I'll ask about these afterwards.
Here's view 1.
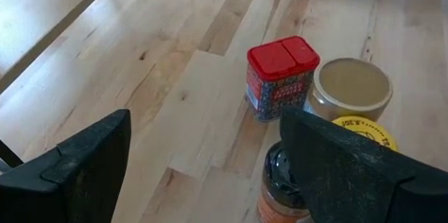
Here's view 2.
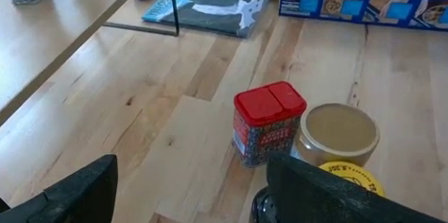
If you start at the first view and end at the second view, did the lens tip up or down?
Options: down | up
up
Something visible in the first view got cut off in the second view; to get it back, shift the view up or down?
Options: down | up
down
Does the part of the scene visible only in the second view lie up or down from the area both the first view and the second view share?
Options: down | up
up
